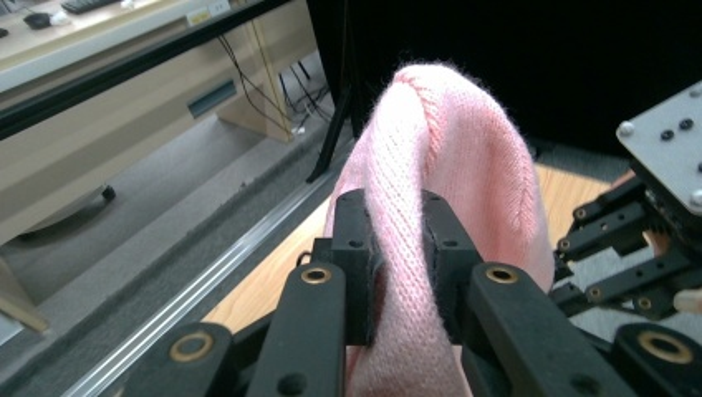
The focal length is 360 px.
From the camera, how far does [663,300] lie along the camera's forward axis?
0.184m

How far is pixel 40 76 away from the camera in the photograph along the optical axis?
0.924 meters

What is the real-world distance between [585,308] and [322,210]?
0.370 metres

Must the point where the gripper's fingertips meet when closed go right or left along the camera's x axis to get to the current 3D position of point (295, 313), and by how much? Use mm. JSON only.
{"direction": "left", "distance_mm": 19}

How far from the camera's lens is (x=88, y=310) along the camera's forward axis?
1.190 meters

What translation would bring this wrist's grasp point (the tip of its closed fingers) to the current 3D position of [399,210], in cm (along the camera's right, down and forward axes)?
(0.2, -0.4, -2.3)

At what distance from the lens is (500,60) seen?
4.003 ft

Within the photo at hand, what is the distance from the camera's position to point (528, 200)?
0.425ft

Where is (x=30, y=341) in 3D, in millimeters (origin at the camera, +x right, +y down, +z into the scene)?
(-1009, 450, 1122)

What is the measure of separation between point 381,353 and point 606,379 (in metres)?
0.044

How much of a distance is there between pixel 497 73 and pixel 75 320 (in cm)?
165.5

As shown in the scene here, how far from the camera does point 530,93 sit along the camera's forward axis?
1251mm

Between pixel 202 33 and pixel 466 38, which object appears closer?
pixel 202 33

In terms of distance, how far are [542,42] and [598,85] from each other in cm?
22.1

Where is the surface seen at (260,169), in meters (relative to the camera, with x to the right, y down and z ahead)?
(-0.406, -0.130, 1.606)

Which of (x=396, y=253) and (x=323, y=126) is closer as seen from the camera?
(x=396, y=253)

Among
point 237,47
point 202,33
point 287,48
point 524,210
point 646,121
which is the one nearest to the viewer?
point 524,210

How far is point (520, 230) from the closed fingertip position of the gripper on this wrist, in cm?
5.7

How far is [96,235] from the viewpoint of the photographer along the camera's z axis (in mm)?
1443

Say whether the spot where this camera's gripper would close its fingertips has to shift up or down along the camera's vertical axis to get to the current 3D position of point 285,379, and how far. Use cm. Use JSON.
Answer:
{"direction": "down", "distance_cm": 1.8}

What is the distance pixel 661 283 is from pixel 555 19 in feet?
3.656

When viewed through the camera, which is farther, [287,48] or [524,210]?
[287,48]

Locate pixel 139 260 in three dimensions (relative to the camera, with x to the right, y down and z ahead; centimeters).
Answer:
(-77.9, 22.8, 131.4)

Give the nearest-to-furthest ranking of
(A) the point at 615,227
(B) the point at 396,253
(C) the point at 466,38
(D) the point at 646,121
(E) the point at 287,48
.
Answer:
(B) the point at 396,253
(D) the point at 646,121
(A) the point at 615,227
(C) the point at 466,38
(E) the point at 287,48

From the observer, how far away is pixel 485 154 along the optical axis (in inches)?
5.10

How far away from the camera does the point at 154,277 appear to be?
1250 millimetres

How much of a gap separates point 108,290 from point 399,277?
1468 millimetres
